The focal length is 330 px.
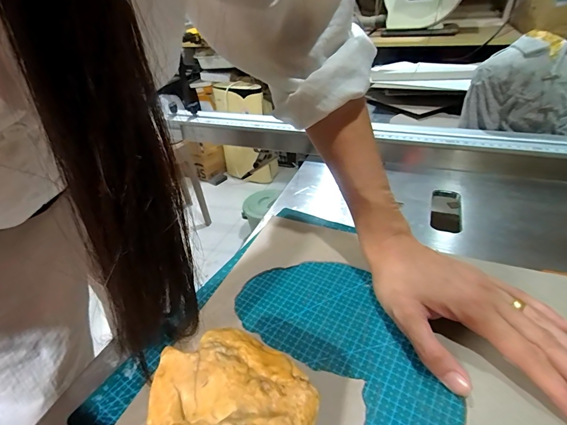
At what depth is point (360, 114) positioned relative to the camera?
312 mm

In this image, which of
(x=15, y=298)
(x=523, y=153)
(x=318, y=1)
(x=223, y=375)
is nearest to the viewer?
(x=223, y=375)

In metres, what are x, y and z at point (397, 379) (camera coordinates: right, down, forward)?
(0.082, 0.121, 0.244)

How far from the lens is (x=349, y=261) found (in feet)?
1.119

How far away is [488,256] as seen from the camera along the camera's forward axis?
1.176ft

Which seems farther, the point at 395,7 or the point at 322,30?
the point at 395,7

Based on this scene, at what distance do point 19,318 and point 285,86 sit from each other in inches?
17.46

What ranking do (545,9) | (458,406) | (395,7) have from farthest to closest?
(395,7) > (545,9) > (458,406)

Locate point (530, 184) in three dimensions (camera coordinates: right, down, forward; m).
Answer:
(0.338, -0.039, 0.475)

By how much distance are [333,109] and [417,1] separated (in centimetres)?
122.4

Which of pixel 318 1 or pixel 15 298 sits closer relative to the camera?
pixel 318 1

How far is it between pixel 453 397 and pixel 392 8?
1.386m

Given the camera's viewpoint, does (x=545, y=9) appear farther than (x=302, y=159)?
Yes

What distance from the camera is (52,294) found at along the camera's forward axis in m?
0.438

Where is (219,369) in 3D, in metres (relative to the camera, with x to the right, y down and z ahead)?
(-0.037, 0.089, 0.186)

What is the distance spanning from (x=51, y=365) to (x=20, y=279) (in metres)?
0.138

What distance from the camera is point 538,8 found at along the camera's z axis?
1.095 m

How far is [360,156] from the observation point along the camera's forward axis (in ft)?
1.019

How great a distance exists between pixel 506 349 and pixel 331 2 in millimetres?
299

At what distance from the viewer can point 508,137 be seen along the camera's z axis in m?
0.485

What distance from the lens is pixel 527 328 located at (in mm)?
247

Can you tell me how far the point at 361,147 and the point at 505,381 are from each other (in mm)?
210

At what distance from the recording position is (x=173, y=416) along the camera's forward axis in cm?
17.1
